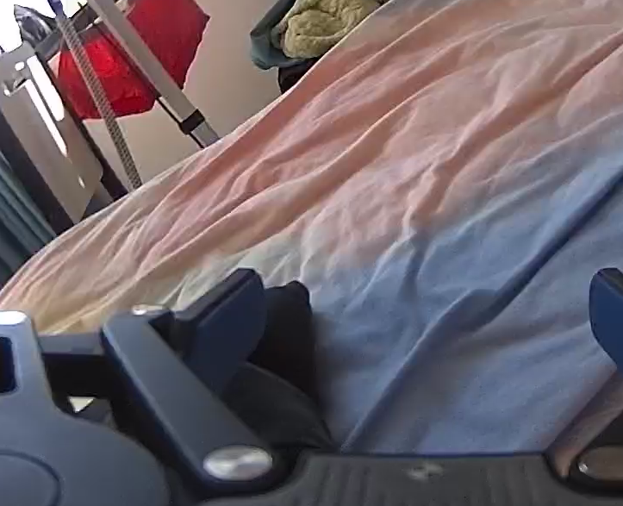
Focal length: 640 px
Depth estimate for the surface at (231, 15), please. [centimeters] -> The distance from the camera to the surface at (231, 15) is 174.9 cm.
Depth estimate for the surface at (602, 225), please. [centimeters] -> The distance from the camera to the surface at (602, 225) is 28.3 cm.
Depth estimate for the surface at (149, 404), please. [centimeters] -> The distance from the camera to the surface at (149, 404) is 7.7 cm.
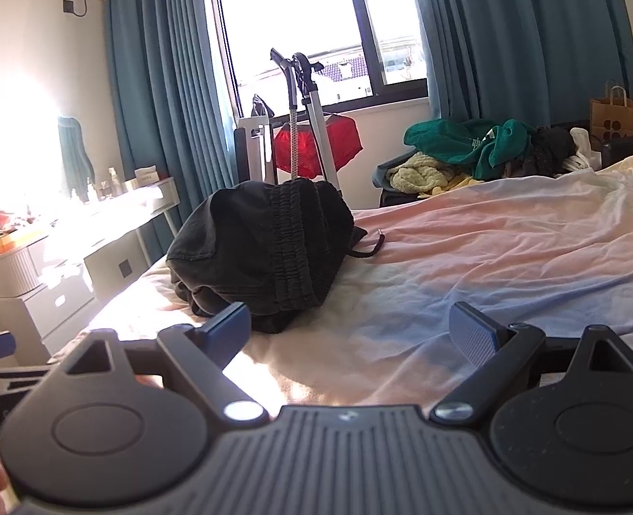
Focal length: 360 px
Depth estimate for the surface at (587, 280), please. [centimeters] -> The distance from the camera to the surface at (587, 280) is 36.7 cm.
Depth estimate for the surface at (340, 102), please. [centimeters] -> The distance from the camera to the surface at (340, 102) is 184.2 cm.
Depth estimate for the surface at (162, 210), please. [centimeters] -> The distance from the camera to the surface at (162, 210) is 179.9 cm.
